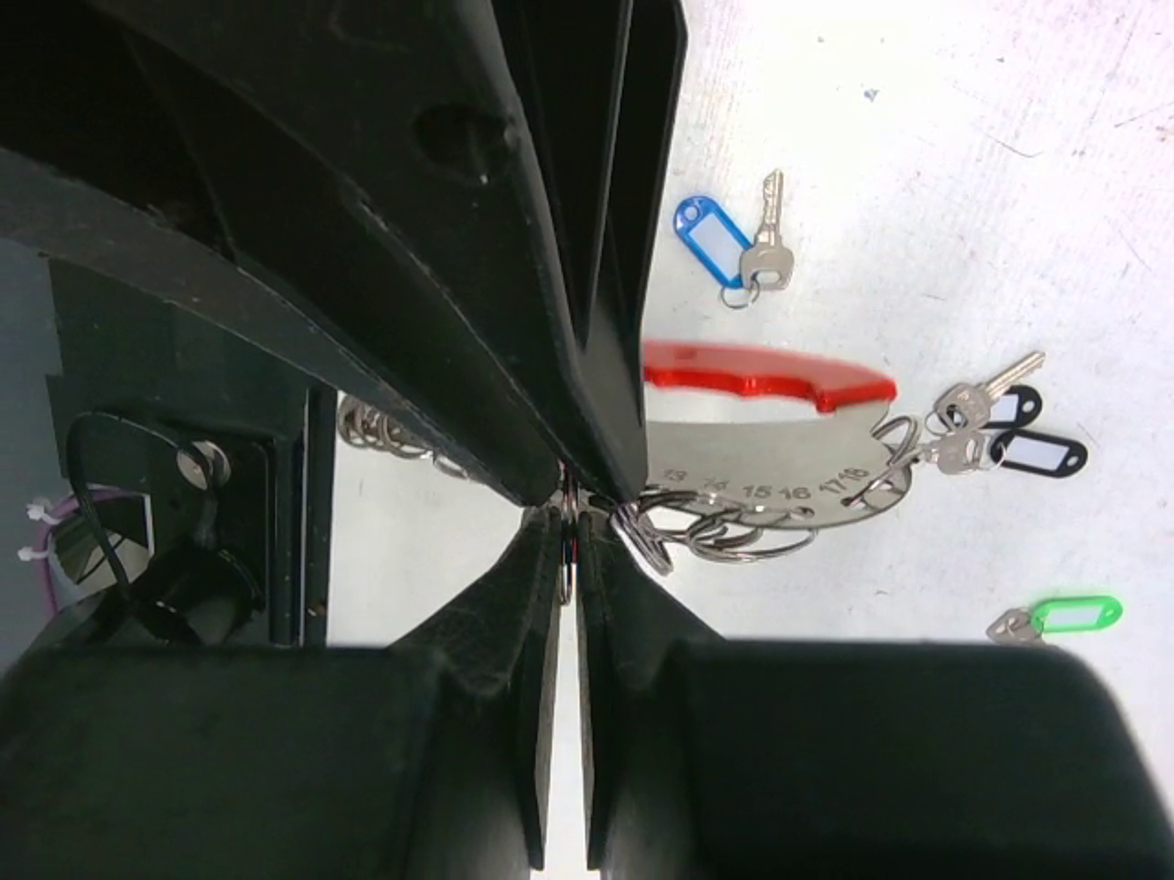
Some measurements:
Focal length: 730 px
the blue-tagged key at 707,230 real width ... 2.2 centimetres
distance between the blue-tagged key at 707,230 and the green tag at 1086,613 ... 29.9 centimetres
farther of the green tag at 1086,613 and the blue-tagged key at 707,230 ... the green tag
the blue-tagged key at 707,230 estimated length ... 4.0 centimetres
